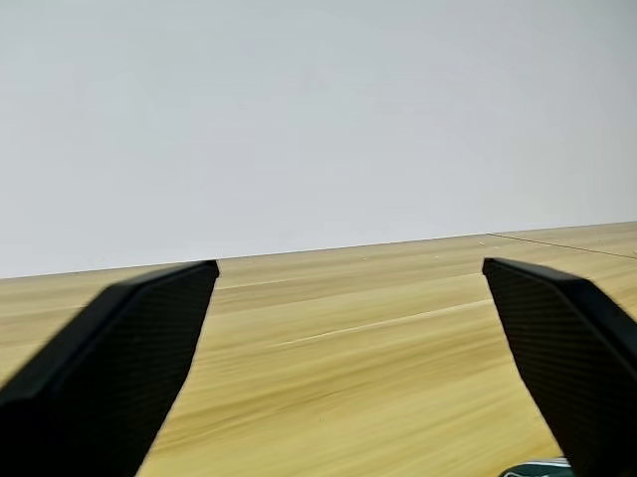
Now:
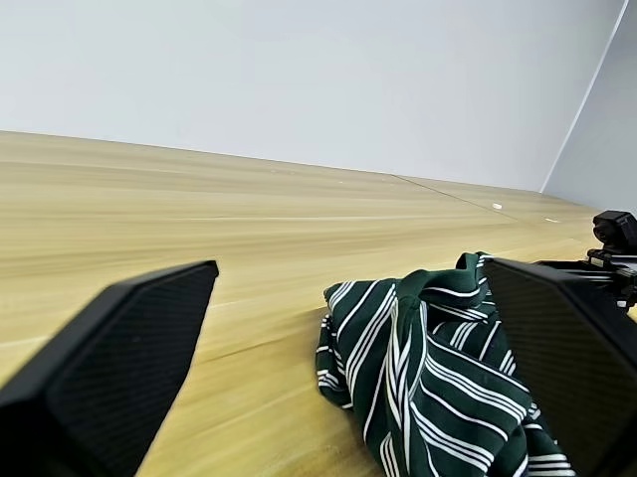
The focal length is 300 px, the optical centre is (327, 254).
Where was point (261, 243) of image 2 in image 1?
[373, 367]
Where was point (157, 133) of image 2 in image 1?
[254, 247]
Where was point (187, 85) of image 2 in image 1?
[276, 201]
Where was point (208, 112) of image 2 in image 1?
[295, 219]
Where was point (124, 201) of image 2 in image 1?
[231, 330]
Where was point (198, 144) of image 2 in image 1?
[289, 249]
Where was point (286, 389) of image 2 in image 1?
out of view
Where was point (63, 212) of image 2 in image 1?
hidden
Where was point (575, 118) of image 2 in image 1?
out of view
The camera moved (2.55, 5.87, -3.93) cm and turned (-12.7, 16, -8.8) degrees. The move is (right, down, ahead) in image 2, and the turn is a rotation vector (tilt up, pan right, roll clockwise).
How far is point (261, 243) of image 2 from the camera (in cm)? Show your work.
Same point in image 1: (373, 367)
Lens distortion: small
Corrected for the turn = (373, 367) rotated by (12.7, -16, 8.8) degrees = (276, 295)
Parallax in y = 295 − 243 = 52 px
Pixels from centre = 295 − 254 = 41 px
Depth = (focal length × move down − pixels from centre × move ahead) / parallax = (300 × 5.87 − 41 × (-3.93)) / 52 = (1761 − (-161.13)) / 52 = 1922.13 / 52 = 37.0 cm
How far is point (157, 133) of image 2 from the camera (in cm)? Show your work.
Same point in image 1: (254, 247)
Lens distortion: small
Corrected for the turn = (254, 247) rotated by (12.7, -16, 8.8) degrees = (159, 154)
Parallax in y = 154 − 133 = 21 px
Pixels from centre = 154 − 254 = -100 px
Depth = (focal length × move down − pixels from centre × move ahead) / parallax = (300 × 5.87 − (-100) × (-3.93)) / 21 = (1761 − 393) / 21 = 1368 / 21 = 65.1 cm
